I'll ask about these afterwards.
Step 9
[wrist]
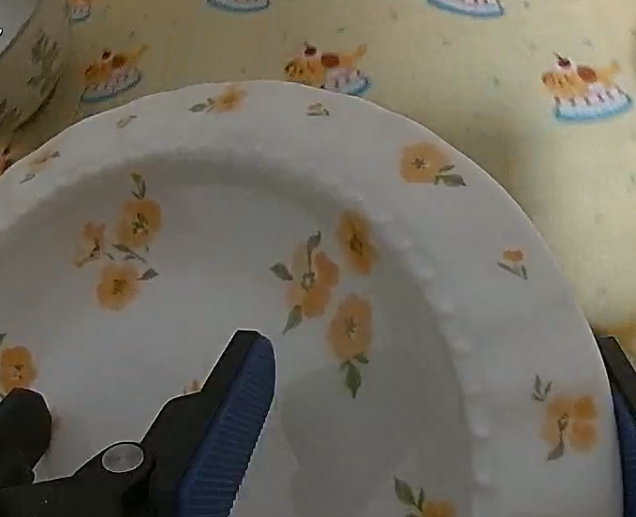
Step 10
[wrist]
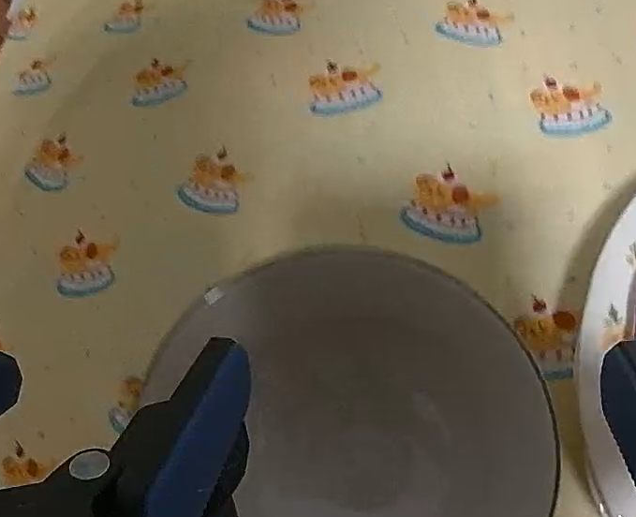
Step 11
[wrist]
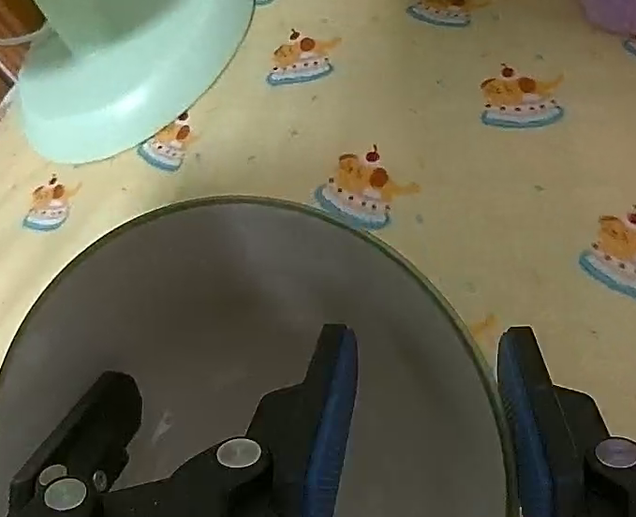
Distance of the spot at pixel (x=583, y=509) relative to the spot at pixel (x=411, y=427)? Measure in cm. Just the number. 5.8
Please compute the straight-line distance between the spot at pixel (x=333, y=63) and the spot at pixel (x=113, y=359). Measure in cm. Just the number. 19.2
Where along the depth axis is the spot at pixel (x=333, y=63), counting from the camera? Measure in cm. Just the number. 28.0
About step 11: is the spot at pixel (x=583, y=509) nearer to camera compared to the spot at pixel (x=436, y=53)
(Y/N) Y
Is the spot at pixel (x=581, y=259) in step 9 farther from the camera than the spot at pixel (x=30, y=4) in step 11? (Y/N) N
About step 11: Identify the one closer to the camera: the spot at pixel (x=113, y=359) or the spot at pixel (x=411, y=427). spot at pixel (x=411, y=427)
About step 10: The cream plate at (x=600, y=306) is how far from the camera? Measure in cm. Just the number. 17.9
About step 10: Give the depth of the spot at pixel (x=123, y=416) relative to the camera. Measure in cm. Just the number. 25.1
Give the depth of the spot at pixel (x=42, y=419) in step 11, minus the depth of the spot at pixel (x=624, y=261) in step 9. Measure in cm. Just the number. -5.8
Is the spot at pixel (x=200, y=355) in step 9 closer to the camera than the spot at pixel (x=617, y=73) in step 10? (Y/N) Y
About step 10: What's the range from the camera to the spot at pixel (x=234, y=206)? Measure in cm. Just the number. 27.9
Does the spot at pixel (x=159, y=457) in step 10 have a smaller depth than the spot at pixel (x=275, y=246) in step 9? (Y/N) Y
